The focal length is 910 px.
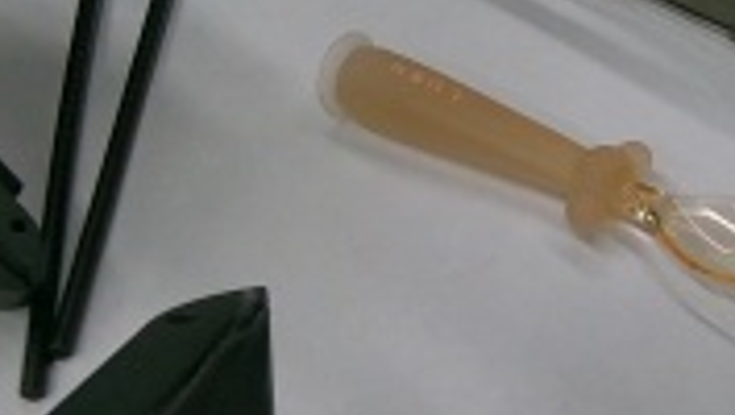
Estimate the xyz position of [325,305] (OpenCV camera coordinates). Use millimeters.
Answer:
(-8, 20, 187)

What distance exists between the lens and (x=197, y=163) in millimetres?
227

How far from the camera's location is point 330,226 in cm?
20.3

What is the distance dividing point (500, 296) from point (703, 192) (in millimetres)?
52

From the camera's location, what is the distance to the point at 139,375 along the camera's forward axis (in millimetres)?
78

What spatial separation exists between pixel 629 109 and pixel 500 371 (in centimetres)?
8.1

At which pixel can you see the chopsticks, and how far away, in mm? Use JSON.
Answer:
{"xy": [80, 80], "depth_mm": 261}

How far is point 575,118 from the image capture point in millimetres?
215

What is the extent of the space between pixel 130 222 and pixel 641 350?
119mm

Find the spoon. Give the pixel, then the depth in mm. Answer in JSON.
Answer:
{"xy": [604, 172], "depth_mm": 185}

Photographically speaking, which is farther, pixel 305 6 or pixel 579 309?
pixel 305 6

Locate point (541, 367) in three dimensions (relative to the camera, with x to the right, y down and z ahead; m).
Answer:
(0.033, 0.030, 0.166)

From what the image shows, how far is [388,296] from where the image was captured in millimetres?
185

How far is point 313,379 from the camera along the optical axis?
174mm

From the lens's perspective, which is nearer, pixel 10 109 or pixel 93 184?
pixel 93 184

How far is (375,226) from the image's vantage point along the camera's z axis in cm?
20.1

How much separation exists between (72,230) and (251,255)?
0.150 ft

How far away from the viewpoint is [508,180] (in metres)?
0.203

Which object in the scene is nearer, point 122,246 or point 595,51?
point 122,246
